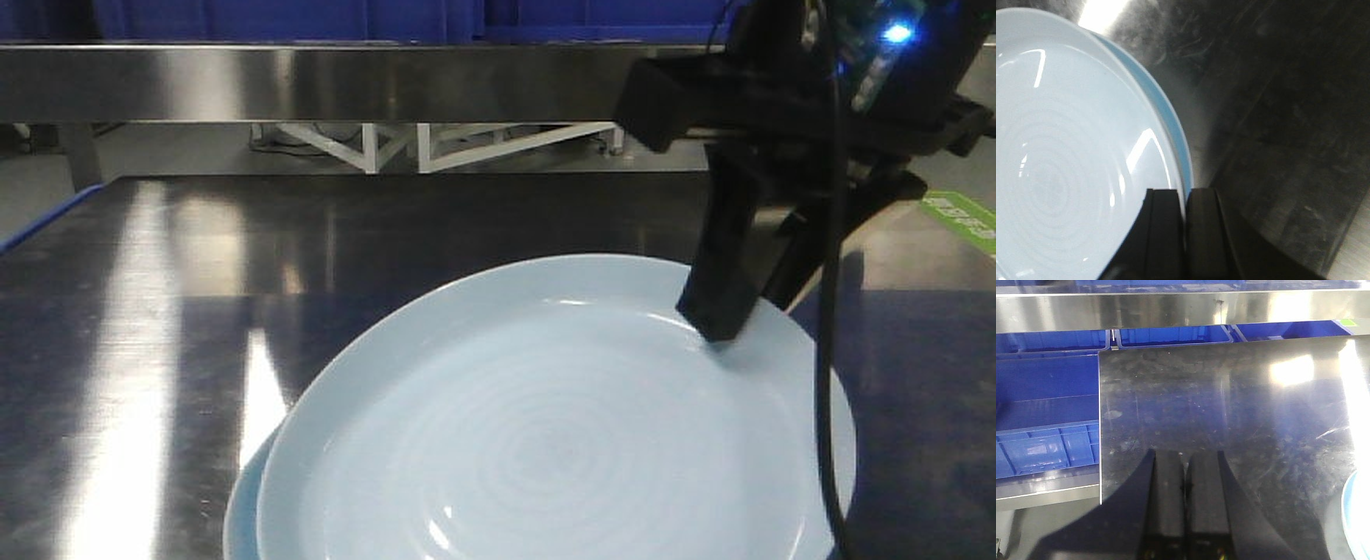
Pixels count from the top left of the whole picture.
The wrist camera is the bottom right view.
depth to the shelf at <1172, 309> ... 44 cm.
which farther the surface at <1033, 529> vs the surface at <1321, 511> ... The surface at <1033, 529>.
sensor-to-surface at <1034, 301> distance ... 40 cm.
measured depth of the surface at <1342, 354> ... 56 cm.
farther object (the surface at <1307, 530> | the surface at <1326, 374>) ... The surface at <1326, 374>.
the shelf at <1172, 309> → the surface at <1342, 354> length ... 35 cm.
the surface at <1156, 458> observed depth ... 11 cm.
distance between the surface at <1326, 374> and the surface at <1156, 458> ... 48 cm.
